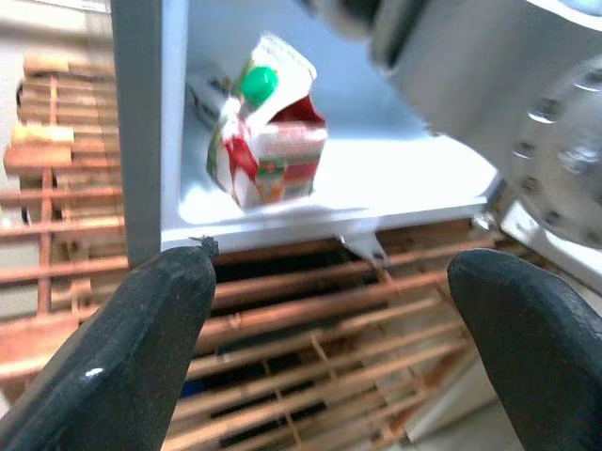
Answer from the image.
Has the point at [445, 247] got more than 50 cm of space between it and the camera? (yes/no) no
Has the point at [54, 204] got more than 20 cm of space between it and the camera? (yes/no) yes
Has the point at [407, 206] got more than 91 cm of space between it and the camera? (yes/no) no
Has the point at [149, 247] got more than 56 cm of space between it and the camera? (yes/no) no
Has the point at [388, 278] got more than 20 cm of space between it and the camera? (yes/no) yes
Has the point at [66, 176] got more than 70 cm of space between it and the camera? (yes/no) no
